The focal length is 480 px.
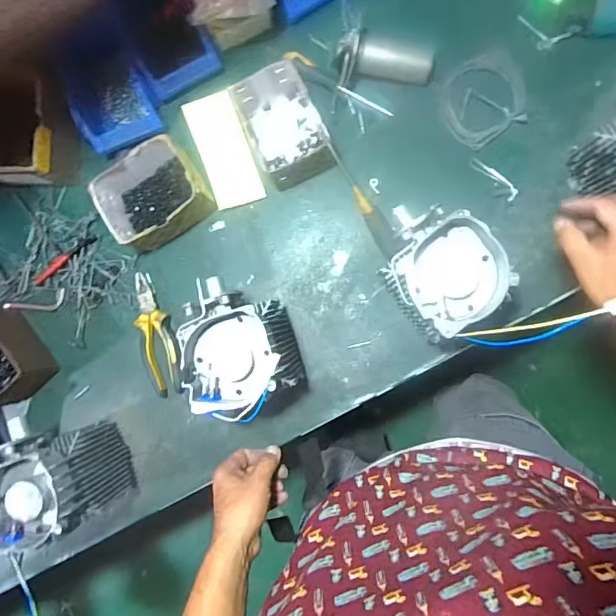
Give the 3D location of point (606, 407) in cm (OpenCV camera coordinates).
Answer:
(85.2, 28.5, 135.9)

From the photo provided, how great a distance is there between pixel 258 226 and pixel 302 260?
0.09m

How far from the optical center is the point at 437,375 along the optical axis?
1.45 meters

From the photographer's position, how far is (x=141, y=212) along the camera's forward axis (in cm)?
78.0

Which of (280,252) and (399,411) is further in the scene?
(399,411)

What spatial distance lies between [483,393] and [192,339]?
52.9cm

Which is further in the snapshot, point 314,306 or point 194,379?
point 314,306

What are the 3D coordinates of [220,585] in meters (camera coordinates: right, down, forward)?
(-0.087, 0.276, 0.473)

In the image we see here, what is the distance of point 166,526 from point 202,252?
1.15m

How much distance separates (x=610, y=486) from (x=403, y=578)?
140.4cm

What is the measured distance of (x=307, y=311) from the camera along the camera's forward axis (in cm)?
76.1

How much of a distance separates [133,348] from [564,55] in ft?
2.65

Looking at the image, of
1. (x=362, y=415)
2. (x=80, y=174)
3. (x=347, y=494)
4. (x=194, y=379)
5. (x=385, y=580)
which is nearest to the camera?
(x=385, y=580)

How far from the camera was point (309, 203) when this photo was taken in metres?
0.76

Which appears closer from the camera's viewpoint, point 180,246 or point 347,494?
point 347,494

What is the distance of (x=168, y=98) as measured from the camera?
2.474 ft

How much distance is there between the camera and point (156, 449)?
0.79 meters

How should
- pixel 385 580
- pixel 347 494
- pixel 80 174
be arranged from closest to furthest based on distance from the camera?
pixel 385 580, pixel 347 494, pixel 80 174

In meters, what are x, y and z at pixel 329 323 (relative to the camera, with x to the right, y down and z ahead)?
(0.033, 0.025, 0.757)

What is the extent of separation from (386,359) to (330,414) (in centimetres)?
12.7

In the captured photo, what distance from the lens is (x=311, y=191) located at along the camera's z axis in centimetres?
76.3

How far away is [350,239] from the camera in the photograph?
752mm

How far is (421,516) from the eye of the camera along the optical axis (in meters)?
0.35
